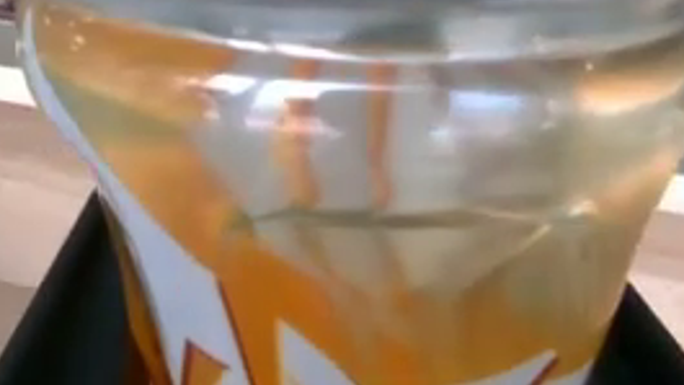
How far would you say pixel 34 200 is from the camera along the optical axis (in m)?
0.481

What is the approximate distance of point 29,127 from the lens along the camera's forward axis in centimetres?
46.6

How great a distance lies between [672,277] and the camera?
0.438 m

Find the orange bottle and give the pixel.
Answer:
[367,189]

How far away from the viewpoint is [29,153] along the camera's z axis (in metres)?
0.470

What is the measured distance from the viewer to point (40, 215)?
48.5 centimetres
